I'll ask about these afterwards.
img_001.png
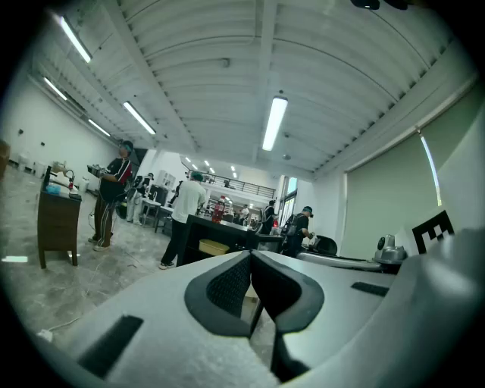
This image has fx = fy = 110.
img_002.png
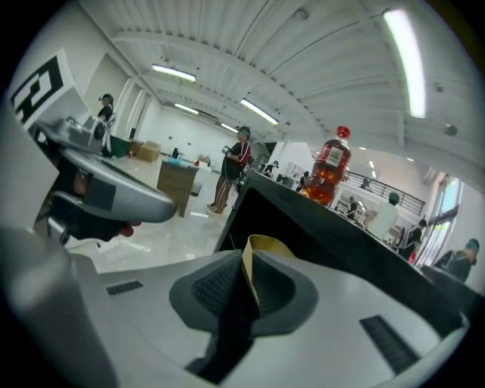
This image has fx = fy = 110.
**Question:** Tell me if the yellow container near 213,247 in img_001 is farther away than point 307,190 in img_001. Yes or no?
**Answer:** No

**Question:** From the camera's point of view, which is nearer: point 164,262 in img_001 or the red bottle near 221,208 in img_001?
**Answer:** The red bottle near 221,208 in img_001

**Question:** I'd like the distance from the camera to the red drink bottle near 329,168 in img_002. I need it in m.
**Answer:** Roughly 0.17 m

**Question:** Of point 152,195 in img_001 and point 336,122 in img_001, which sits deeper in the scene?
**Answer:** Point 152,195 in img_001

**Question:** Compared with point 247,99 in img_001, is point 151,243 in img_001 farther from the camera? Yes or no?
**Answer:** Yes

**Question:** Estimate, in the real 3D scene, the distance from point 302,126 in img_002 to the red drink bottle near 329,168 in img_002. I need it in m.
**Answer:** Roughly 3.65 m

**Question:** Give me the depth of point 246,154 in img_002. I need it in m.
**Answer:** Roughly 1.81 m

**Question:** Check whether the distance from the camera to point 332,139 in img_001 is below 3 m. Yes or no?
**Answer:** Yes

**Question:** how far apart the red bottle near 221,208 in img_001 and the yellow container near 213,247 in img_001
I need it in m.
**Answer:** Roughly 0.22 m

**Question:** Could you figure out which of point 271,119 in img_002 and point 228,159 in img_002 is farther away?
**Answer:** Point 271,119 in img_002

